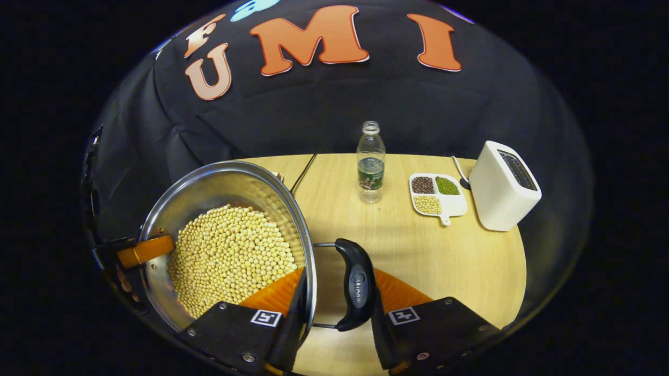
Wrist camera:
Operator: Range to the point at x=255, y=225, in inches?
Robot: 7.7 in
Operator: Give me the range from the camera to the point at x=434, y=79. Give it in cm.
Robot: 36.5 cm
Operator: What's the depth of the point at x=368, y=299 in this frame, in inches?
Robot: 3.4 in
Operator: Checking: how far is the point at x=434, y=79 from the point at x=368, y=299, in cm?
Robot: 62.9 cm
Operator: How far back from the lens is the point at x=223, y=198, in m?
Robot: 0.217 m
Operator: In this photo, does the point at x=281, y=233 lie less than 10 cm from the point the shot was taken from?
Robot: no
